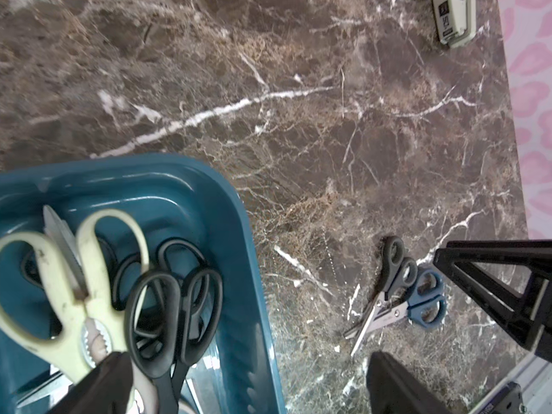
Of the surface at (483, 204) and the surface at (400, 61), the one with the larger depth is the surface at (483, 204).
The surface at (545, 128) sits 59 centimetres from the camera.
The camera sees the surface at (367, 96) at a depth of 34 centimetres.
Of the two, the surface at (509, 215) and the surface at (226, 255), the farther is the surface at (509, 215).
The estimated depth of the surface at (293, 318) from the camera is 27 centimetres.
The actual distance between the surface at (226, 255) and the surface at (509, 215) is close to 53 centimetres.
